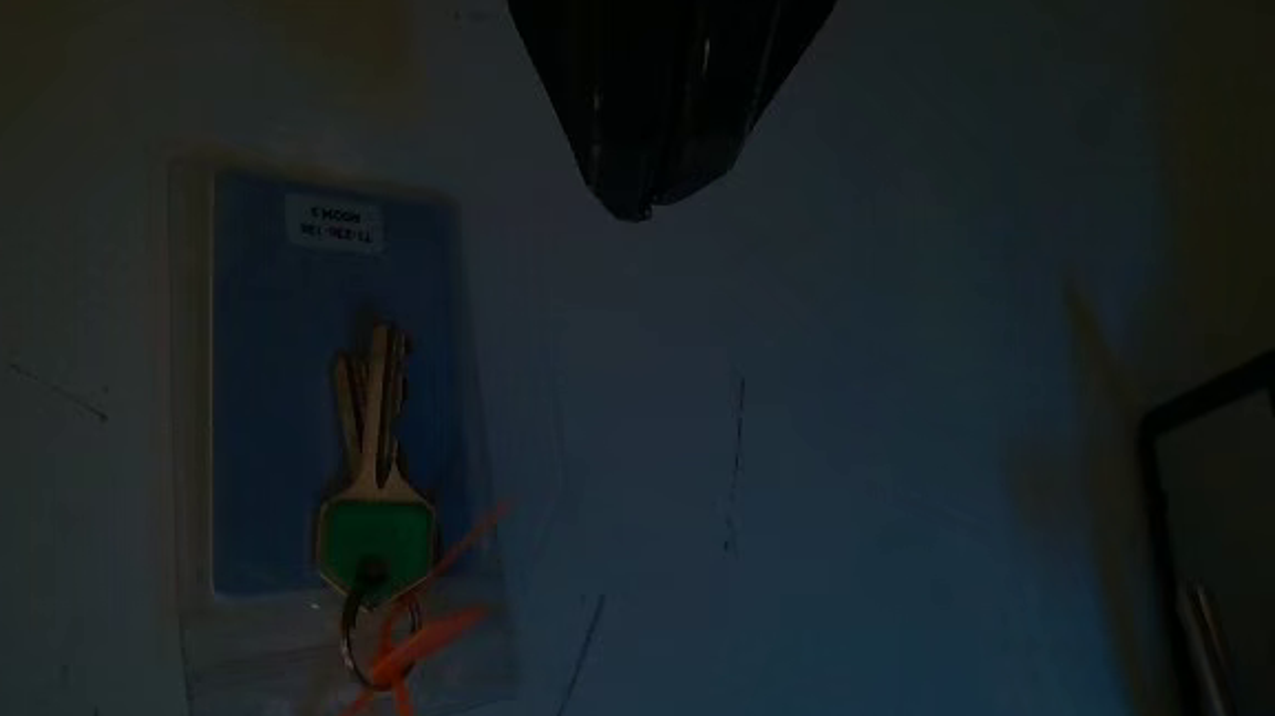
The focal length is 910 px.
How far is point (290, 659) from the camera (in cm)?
16.0
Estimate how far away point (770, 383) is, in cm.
22.4
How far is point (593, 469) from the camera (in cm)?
19.8
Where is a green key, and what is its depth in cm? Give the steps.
Pixel: (378, 522)
Endpoints: (375, 330), (375, 606)
Size in pixels = 606 − 330 = 276 px
Actual size ≈ 5.3 cm
Depth = focal length × actual size / size in pixels = 910 × 5.3 / 276 = 17.5 cm
